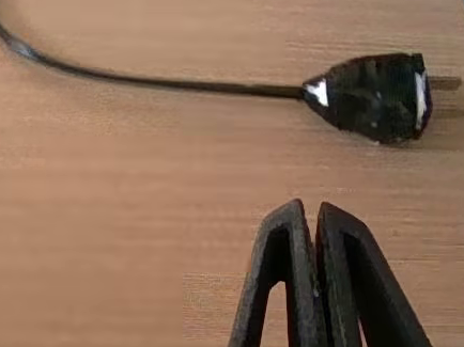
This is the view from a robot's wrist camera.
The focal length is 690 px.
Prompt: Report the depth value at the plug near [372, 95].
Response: About 23.1 centimeters.

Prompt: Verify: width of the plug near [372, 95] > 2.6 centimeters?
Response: yes

